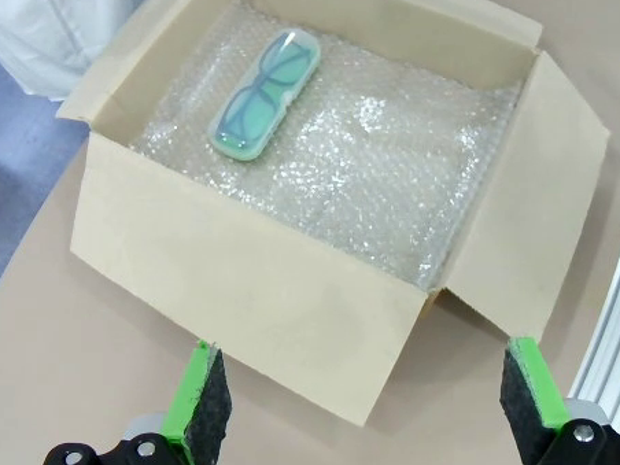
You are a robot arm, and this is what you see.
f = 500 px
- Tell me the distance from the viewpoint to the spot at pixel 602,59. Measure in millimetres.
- About 506 millimeters from the camera.
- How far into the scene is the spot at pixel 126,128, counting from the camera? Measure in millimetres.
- It's roughly 495 millimeters from the lens.
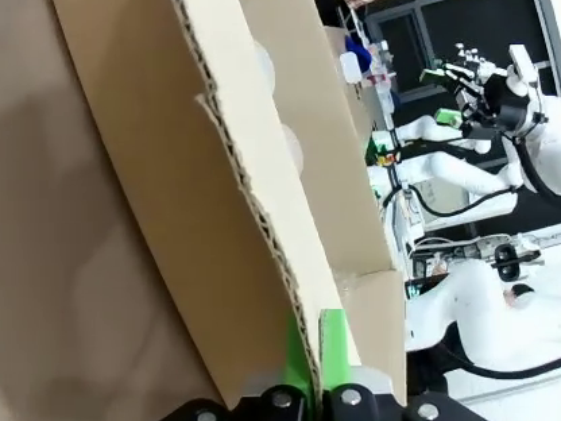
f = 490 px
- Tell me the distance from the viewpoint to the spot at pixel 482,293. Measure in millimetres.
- About 931 millimeters from the camera.
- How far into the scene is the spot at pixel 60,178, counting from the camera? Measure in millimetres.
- It's roughly 215 millimeters from the lens.
